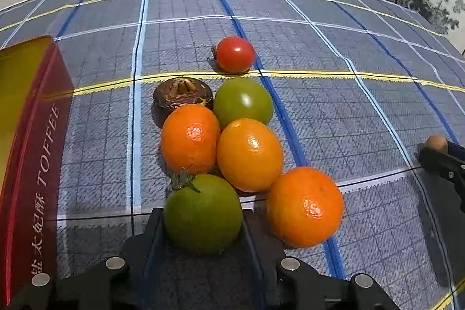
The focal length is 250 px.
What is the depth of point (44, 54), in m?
0.14
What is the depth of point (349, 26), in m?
0.28
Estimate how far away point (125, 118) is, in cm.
16.9
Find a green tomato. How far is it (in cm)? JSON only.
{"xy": [202, 213], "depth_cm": 9.6}
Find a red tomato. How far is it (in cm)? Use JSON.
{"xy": [234, 54], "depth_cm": 17.9}
